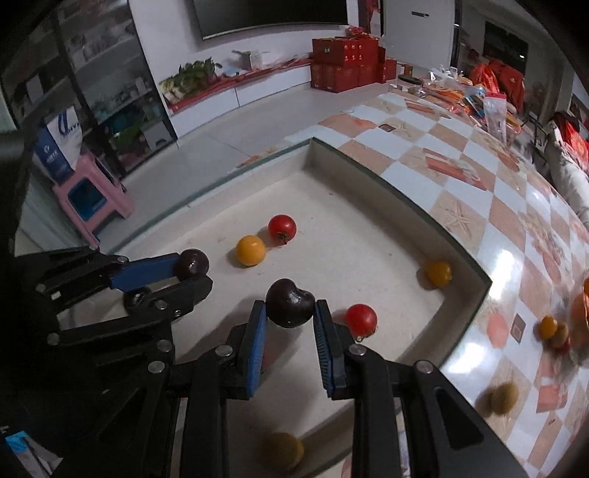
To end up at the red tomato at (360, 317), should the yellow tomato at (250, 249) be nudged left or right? right
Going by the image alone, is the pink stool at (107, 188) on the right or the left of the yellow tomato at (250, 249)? left
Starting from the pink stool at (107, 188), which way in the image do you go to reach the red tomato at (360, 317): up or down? down
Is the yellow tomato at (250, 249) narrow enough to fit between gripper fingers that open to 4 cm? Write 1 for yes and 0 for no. 1
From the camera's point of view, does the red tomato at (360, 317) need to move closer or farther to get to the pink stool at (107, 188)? farther
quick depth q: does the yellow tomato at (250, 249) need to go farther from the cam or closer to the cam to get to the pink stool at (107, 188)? farther
